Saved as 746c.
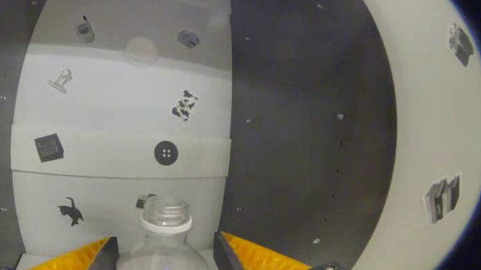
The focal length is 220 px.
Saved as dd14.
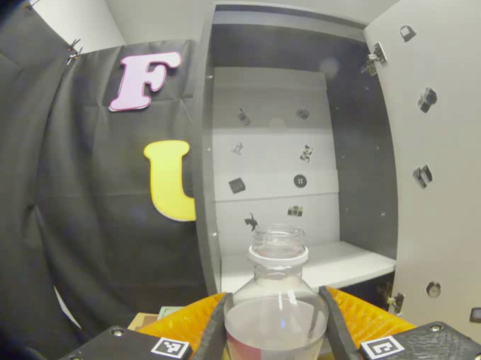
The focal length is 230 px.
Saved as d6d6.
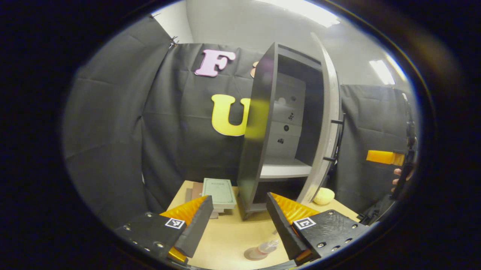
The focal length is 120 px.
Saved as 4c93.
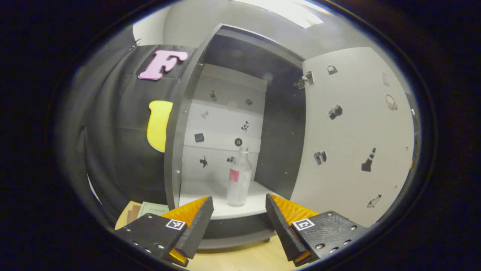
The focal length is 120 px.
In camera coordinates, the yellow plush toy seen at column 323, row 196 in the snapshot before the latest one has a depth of 62cm.
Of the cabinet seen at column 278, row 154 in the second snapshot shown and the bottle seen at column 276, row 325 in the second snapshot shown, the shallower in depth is the bottle.
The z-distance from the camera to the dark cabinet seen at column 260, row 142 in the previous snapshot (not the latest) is 45cm.
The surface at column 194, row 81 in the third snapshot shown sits 79cm from the camera.
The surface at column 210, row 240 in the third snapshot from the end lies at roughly 33cm from the camera.
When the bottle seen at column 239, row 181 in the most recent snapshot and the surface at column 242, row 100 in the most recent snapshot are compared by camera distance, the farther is the surface at column 242, row 100 in the most recent snapshot.
